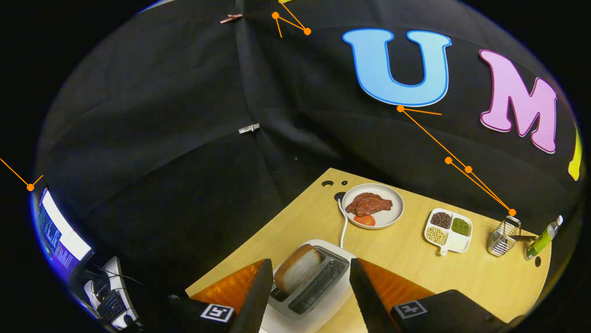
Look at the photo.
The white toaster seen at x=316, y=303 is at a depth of 8 inches.
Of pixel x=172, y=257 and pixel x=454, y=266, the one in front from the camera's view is pixel x=454, y=266.
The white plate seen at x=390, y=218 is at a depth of 20 inches.
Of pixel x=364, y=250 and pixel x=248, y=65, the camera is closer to pixel x=364, y=250.
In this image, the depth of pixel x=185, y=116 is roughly 25 inches.
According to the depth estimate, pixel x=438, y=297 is 2 inches from the camera.
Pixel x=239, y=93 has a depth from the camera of 30 inches.
